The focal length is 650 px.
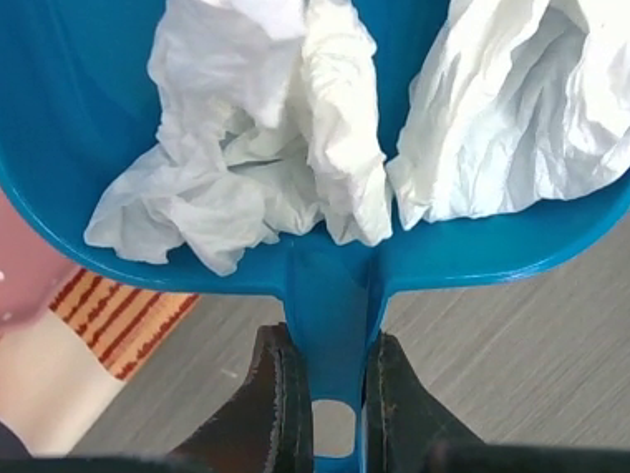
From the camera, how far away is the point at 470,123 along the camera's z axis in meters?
0.10

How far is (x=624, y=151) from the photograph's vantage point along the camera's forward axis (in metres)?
0.10

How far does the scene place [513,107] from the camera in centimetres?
10.7

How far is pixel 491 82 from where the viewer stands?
0.10 meters

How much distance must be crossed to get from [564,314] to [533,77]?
0.32 meters

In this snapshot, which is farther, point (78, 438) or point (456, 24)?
point (78, 438)

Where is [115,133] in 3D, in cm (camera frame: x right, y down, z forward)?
(-3.8, -2.0, 12.9)

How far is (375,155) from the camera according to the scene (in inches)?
4.07

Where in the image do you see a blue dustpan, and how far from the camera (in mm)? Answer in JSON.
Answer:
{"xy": [38, 60], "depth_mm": 117}

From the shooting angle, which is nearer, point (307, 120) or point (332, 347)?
point (307, 120)

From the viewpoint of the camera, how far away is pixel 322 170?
102 millimetres

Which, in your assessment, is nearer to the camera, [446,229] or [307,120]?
[307,120]

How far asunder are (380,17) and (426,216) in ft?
0.12

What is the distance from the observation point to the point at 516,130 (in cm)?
10.9

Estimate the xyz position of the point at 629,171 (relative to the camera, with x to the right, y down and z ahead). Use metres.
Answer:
(0.054, -0.011, 0.109)

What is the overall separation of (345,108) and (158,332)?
1.145 feet

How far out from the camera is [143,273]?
0.395 feet

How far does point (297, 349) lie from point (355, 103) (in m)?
0.05
